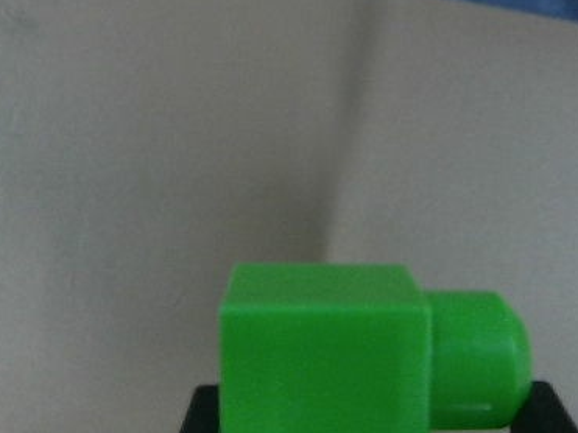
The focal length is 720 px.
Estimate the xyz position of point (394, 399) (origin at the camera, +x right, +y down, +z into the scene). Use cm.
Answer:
(1.9, 3.3, 13.3)

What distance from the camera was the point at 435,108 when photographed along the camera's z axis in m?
0.195

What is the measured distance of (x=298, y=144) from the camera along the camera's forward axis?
196 millimetres

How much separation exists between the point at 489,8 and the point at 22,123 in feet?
0.422

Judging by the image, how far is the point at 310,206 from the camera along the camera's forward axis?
0.200 meters

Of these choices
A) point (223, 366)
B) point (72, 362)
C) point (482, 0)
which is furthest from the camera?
point (72, 362)

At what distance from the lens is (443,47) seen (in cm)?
19.1

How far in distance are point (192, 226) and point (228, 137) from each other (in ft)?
0.087

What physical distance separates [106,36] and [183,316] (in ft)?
0.260

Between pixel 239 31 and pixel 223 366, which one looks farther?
pixel 239 31

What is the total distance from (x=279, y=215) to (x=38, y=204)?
6.5 cm

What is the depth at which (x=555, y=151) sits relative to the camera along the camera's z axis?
198 millimetres

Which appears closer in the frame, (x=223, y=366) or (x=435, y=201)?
(x=223, y=366)

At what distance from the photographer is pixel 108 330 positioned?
0.680 ft

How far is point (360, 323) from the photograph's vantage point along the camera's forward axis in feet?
0.428

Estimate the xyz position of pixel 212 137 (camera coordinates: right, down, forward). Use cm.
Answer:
(-2.1, -2.1, 19.6)

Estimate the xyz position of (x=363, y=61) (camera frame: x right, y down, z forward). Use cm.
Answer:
(2.0, -4.2, 19.2)

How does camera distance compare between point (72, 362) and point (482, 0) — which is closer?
point (482, 0)

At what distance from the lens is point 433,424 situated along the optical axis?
146mm

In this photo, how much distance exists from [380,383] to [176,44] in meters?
0.106

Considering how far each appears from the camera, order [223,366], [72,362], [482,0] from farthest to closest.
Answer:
[72,362], [482,0], [223,366]

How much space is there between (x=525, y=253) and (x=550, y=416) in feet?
0.241

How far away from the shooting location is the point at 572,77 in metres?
0.193
